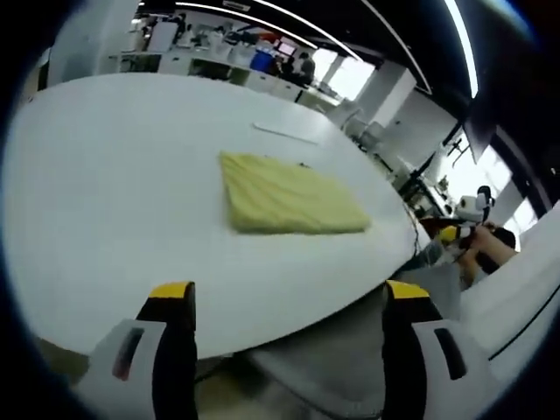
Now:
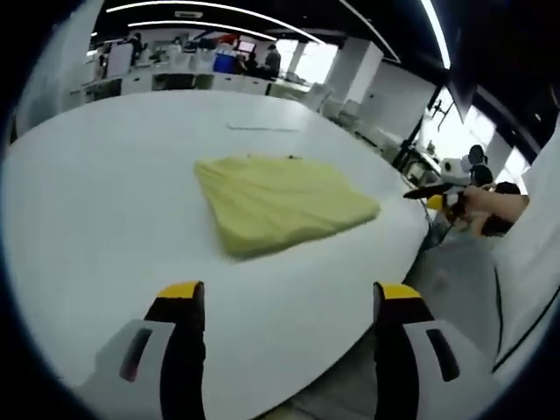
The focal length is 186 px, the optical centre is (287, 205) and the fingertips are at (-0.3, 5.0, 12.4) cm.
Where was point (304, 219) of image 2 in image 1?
[302, 218]
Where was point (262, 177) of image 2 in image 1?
[274, 176]
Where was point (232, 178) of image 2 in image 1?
[249, 172]
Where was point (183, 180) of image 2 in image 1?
[208, 165]
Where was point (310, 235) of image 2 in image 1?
[303, 231]
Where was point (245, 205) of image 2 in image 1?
[256, 196]
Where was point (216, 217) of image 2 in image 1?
[231, 199]
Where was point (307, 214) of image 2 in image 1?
[306, 215]
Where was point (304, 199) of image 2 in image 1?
[306, 202]
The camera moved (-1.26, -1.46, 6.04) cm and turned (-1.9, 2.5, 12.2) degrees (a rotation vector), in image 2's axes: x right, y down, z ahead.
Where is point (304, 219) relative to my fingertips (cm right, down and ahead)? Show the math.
In image 1: (302, 218)
Lens distortion: too large to triangulate
Depth by eye ≈ 29.3 cm
Right of the camera = (x - centre x) · depth / focal length = (304 - 287) · 29.3 / 186 = 2.7 cm
Down from the camera = (y - centre y) · depth / focal length = (219 - 205) · 29.3 / 186 = 2.2 cm
Offset = (right, down, depth) - fingertips = (2.7, 2.2, 29.3) - (-0.3, 5.0, 12.4) = (3.0, -2.8, 16.9) cm
Would the fingertips close on that exact spot? no
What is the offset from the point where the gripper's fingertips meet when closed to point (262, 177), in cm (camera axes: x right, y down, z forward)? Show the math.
In image 1: (274, 176)
Lens distortion: small
Corrected for the turn = (274, 176) rotated by (1.9, -2.5, -12.2) degrees = (259, 174)
Disparity in x = 259 - 262 = -3 px, too small to triangulate
Depth by eye ≈ 35.0 cm
Right of the camera ≈ -4.9 cm
Down from the camera ≈ -5.5 cm
Offset = (right, down, depth) - fingertips = (-4.9, -5.5, 35.0) - (-0.3, 5.0, 12.4) = (-4.6, -10.5, 22.6) cm
Would the fingertips close on that exact spot? no
